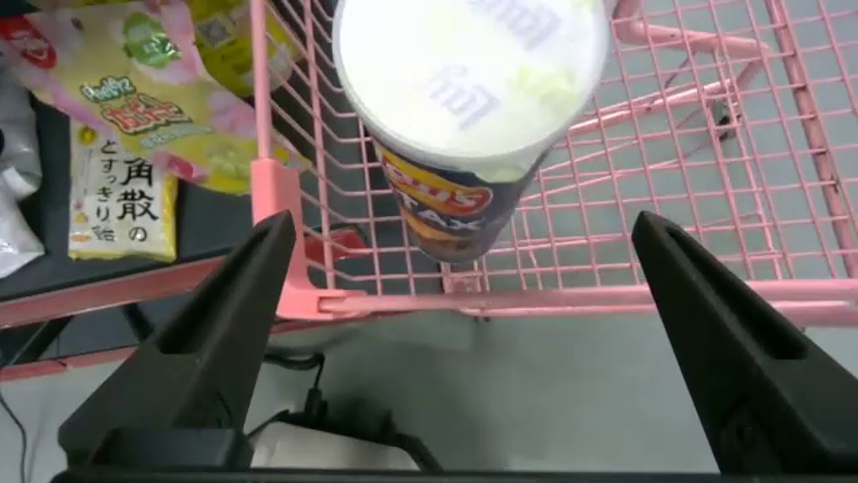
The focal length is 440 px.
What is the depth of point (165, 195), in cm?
45.9
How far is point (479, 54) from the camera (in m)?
0.10
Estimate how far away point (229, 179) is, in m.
0.42
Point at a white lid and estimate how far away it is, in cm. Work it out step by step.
Position in the image: (472, 73)
Edges: (343, 84), (597, 84)
Apparent size = 597 - 343 = 254 px
Real size ≈ 5.8 cm
Depth = focal length × real size / apparent size = 440 × 5.8 / 254 = 10.0 cm
